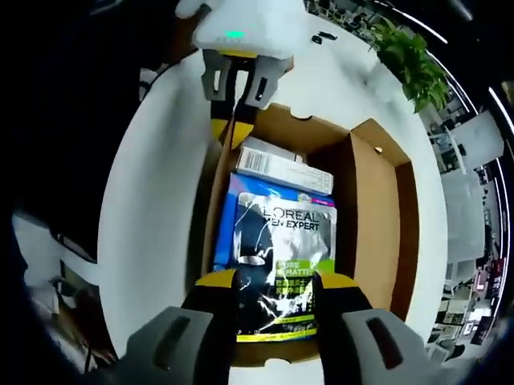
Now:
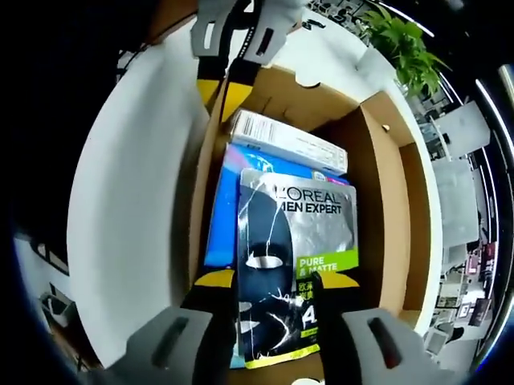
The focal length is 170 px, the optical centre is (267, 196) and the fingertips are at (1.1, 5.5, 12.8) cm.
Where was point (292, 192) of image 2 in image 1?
[277, 211]
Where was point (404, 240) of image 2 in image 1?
[390, 253]
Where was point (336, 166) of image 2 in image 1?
[321, 189]
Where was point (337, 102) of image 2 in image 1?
[328, 131]
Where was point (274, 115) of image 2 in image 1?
[276, 141]
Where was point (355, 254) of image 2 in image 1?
[332, 263]
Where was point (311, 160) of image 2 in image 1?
[298, 185]
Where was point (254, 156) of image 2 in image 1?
[252, 183]
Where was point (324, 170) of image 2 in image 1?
[310, 192]
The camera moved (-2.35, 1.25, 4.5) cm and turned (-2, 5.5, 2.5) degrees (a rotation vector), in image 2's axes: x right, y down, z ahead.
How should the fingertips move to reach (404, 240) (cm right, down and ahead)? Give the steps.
Match in image 1: (390, 253)
Lens distortion: too large to triangulate
Depth by eye ≈ 17.4 cm
Right of the camera ≈ 19.1 cm
Down from the camera ≈ 6.1 cm
From the fingertips = (right, down, depth) - fingertips = (19.1, 6.1, 17.4) - (1.1, 5.5, 12.8) = (18.0, 0.6, 4.6) cm
Between the fingers? no
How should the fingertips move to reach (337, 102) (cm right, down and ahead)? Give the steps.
Match in image 1: (328, 131)
Lens distortion: too large to triangulate
Depth by eye ≈ 16.8 cm
Right of the camera ≈ 8.4 cm
Down from the camera ≈ -11.3 cm
From the fingertips = (right, down, depth) - fingertips = (8.4, -11.3, 16.8) - (1.1, 5.5, 12.8) = (7.3, -16.8, 4.0) cm
Between the fingers? no
